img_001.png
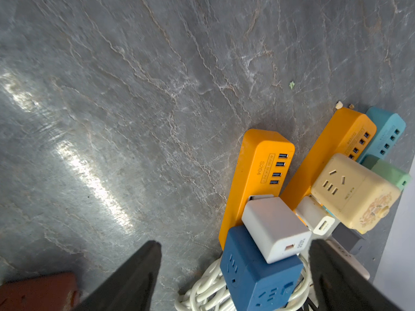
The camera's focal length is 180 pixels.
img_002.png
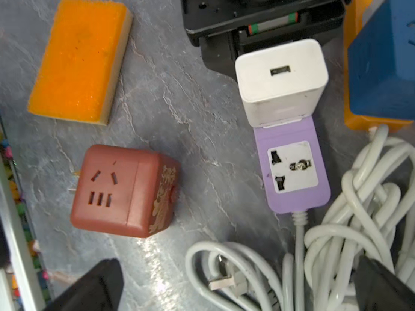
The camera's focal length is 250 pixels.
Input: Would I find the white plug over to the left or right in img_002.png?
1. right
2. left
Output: 1
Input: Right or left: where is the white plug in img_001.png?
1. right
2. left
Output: 1
